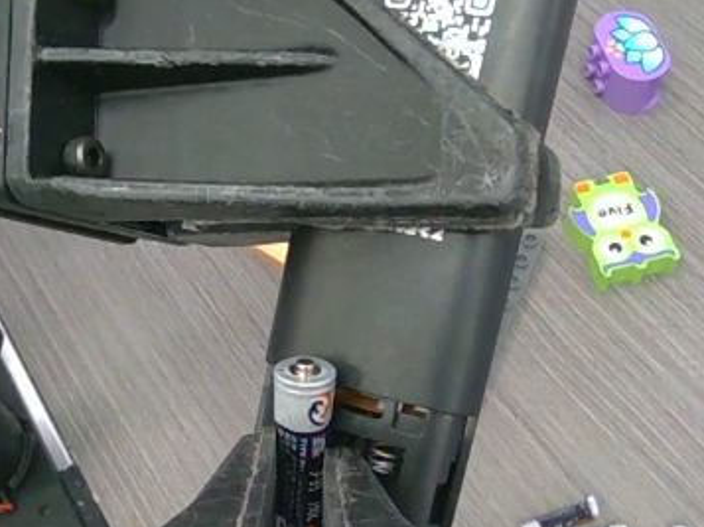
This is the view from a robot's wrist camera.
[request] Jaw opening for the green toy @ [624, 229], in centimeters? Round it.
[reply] 5cm
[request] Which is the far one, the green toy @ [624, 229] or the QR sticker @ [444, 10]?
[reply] the green toy
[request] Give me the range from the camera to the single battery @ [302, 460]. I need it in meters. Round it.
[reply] 0.14m
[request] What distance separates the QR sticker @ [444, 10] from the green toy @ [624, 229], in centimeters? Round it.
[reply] 41cm
